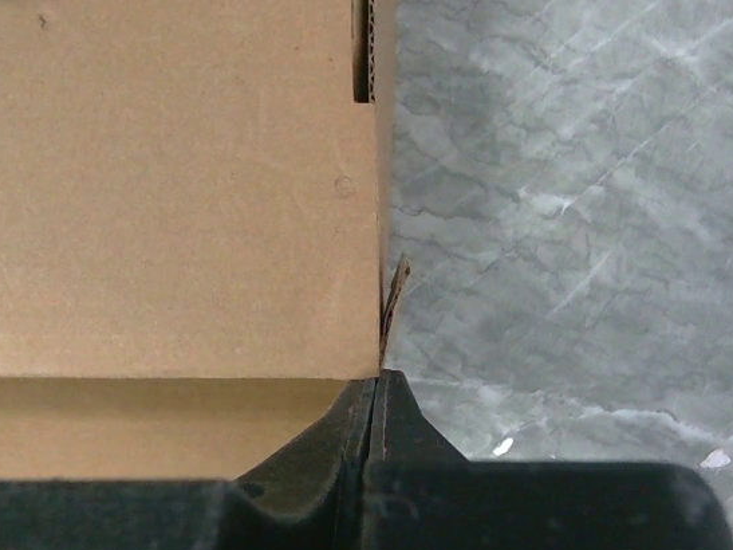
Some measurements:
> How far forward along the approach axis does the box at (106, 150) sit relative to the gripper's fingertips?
0.02 m
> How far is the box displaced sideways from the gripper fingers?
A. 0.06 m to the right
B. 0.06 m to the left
B
